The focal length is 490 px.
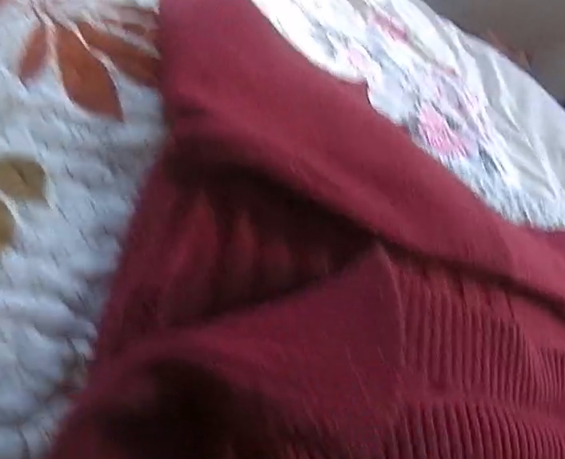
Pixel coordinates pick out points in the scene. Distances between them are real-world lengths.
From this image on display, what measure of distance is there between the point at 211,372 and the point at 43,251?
3.29 inches

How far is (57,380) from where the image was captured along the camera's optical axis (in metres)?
0.153

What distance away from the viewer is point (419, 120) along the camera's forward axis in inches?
32.78

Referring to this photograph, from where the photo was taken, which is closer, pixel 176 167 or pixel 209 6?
pixel 176 167

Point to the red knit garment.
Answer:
(337, 299)

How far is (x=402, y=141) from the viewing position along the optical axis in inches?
12.07

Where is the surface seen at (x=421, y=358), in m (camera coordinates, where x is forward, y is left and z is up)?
(0.224, -0.067, -0.060)

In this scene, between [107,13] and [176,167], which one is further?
[107,13]

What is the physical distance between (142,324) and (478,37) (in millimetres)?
2005

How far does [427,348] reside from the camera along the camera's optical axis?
0.227 m

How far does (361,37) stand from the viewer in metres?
0.916

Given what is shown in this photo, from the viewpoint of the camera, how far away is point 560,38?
5.949 ft

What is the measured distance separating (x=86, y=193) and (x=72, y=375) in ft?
0.246

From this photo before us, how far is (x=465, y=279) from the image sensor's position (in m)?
0.269

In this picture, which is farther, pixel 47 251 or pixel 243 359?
pixel 47 251

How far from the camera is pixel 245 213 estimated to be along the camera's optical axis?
0.707 ft

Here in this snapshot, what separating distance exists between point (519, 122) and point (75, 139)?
111.2 centimetres

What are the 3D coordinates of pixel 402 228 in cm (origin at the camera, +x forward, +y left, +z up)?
(24.8, -6.1, 0.2)
